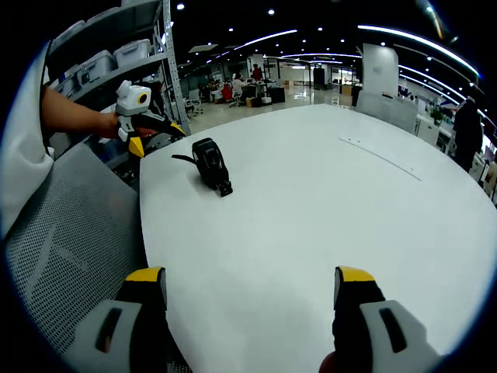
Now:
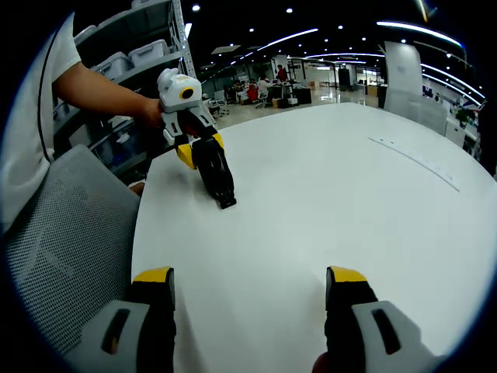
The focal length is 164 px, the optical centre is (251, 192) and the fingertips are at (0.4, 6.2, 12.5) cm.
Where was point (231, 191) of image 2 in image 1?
[228, 183]
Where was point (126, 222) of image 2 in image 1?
[131, 217]
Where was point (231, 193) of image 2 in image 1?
[229, 184]
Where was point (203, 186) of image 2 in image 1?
[200, 180]
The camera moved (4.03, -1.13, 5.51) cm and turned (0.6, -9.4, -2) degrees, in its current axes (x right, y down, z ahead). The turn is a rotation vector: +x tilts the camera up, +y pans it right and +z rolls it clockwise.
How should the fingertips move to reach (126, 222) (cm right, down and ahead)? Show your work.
In image 1: (131, 217)
Lens distortion: too large to triangulate
Depth by eye ≈ 24.3 cm
Right of the camera ≈ -23.7 cm
Down from the camera ≈ 5.7 cm
Offset = (right, down, depth) - fingertips = (-23.7, 5.7, 24.3) - (0.4, 6.2, 12.5) = (-24.1, -0.5, 11.8) cm
Between the fingers? no
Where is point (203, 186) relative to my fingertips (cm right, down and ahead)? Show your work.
In image 1: (200, 180)
Lens distortion: small
Without the rotation = (200, 180) rotated by (-0.6, 9.4, 2) degrees = (229, 181)
Disparity in x = 229 - 203 = 26 px
Pixels from centre = 229 - 251 = -22 px
Depth = (focal length · move right - pixels from centre · move ahead) / disparity = (164 · 4.03 - (-22) · 5.51) / 26 = (660.92 - (-121.22)) / 26 = 782.14 / 26 = 30.1 cm
Right of the camera ≈ -9.2 cm
Down from the camera ≈ -1.1 cm
Offset = (right, down, depth) - fingertips = (-9.2, -1.1, 30.1) - (0.4, 6.2, 12.5) = (-9.6, -7.3, 17.6) cm
Between the fingers? no
